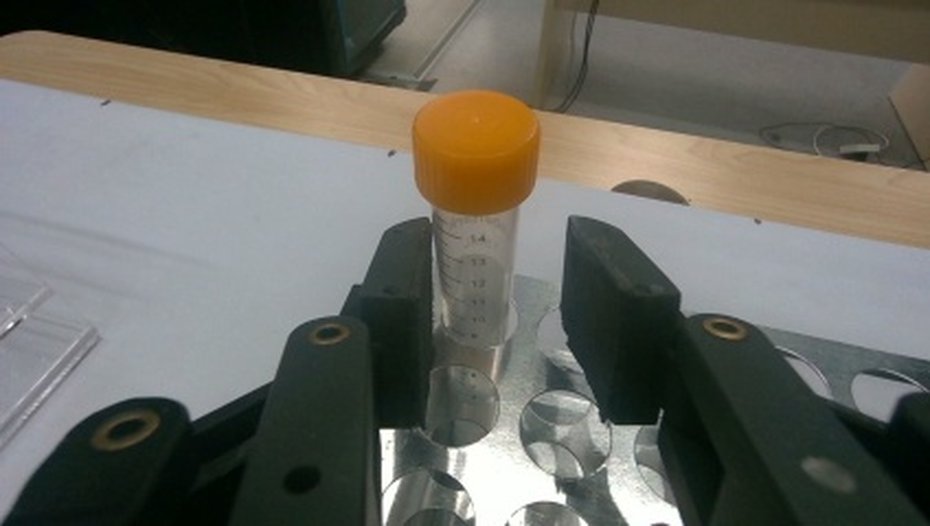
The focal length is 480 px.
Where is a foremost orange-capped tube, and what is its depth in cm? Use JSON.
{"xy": [477, 126], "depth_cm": 7.6}
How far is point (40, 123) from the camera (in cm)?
29.3
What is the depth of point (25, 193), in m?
0.252
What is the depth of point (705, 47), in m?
1.904
